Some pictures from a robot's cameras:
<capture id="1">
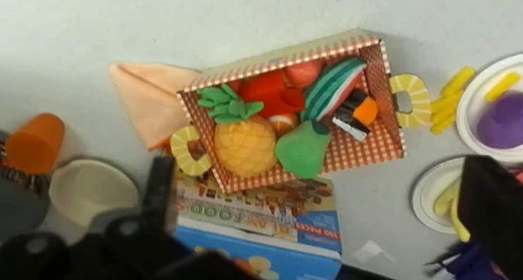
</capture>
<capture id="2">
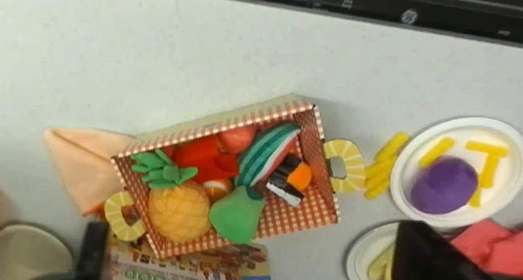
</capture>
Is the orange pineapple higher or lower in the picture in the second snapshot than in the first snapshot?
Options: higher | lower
lower
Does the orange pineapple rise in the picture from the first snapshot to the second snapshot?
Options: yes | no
no
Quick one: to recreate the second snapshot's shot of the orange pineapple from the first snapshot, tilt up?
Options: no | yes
yes
